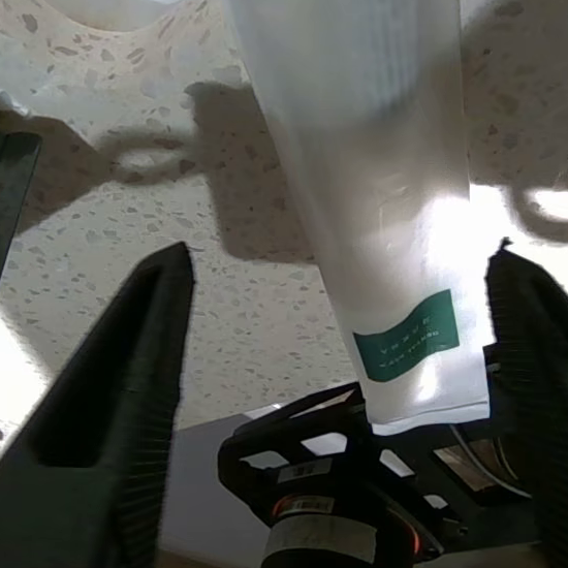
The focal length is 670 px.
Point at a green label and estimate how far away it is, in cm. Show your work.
Location: (393, 349)
Edges: (362, 362), (455, 316)
Apparent span = sqrt((455 - 362)^2 + (362 - 316)^2) = 104 px
Actual span ≈ 2.8 cm
Distance = focal length * actual span / apparent span = 670 * 2.8 / 104 = 18.0 cm
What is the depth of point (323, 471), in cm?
38.0
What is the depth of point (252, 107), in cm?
13.4
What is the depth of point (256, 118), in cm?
13.5
